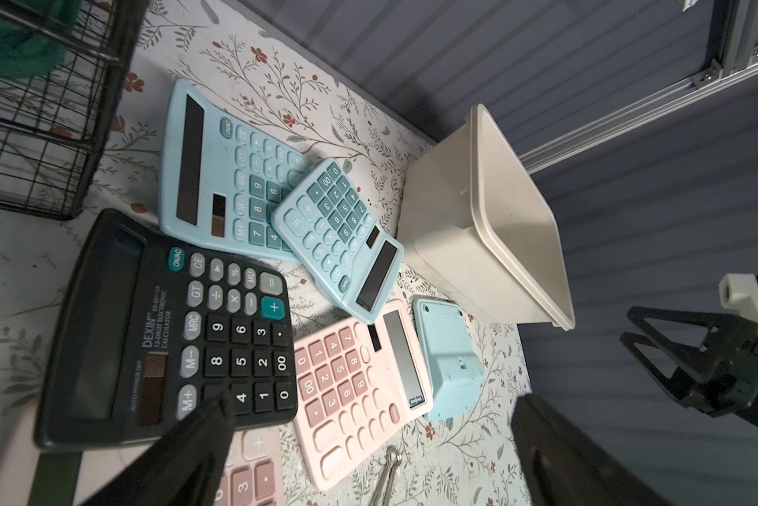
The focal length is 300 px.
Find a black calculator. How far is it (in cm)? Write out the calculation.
Pixel: (165, 330)
Edges: (56, 325), (295, 380)
Size in pixels = √((295 - 56)² + (380 - 325)²) = 245 px
True size ≈ 14.8 cm
Depth = focal length × true size / size in pixels = 300 × 14.8 / 245 = 18.1 cm
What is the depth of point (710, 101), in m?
0.55
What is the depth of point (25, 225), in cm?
17.6
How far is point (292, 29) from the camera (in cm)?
40.8
